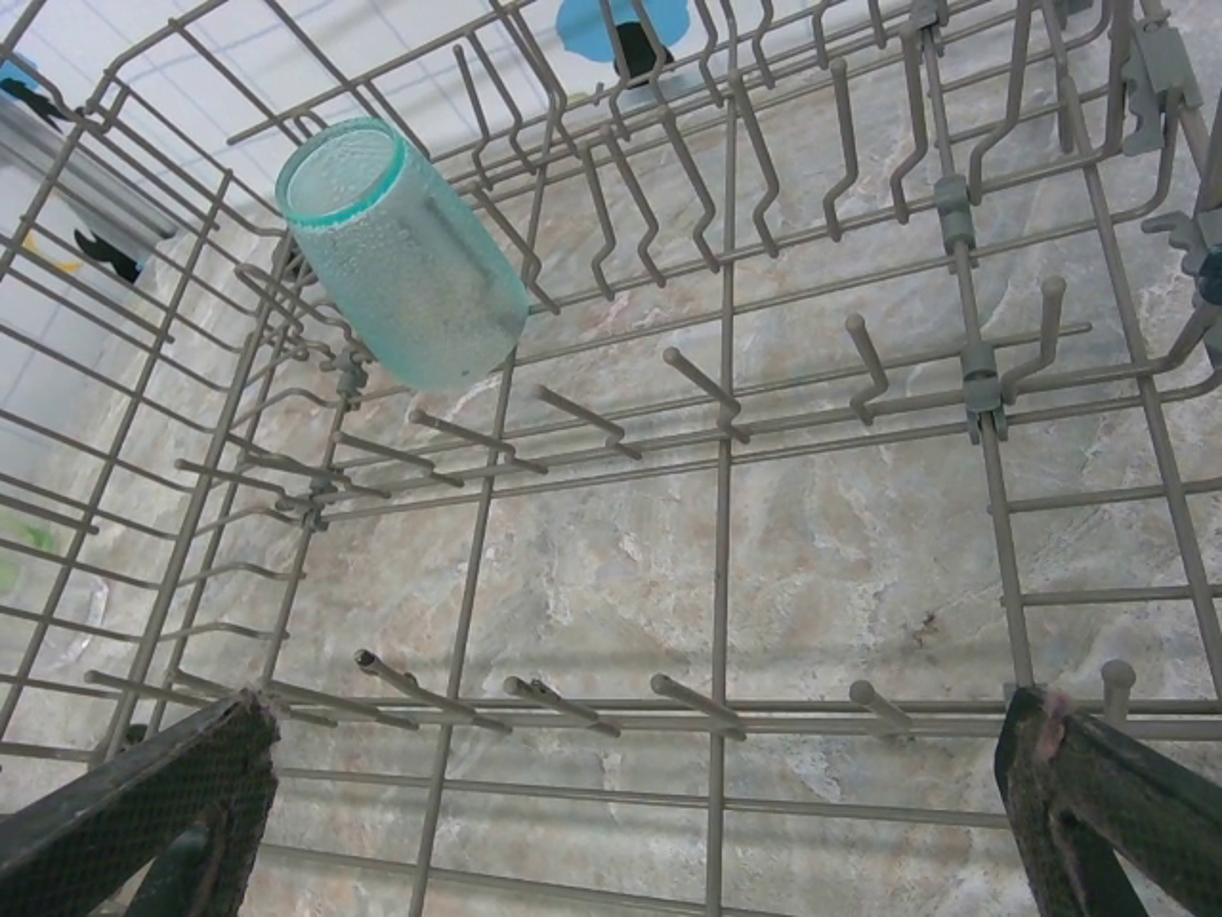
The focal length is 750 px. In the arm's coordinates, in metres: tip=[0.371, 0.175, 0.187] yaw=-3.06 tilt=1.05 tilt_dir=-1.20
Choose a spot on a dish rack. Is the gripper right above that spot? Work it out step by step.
Dish rack: pixel (302, 526)
Spot straight below the gripper: (890, 827)
Error right in the image: about -0.294 m
Error up in the image: about 0.166 m
Image right, in the arm's axes = (cos(yaw), sin(yaw)) = (cos(-3.06), sin(-3.06)) = (-0.997, -0.082)
Image up, in the arm's axes = (-sin(yaw), cos(yaw)) = (0.082, -0.997)
Move = error right * image right + error up * image up = -0.294 * (-0.997, -0.082) + 0.166 * (0.082, -0.997) = (0.307, -0.141) m
New position = tip + move = (0.371, 0.175) + (0.307, -0.141) = (0.678, 0.034) m
Length of the move = sqrt(0.307^2 + (-0.141)^2) = 0.338 m
Lined up (within 0.02 m)? 0.338 >= 0.02, so no
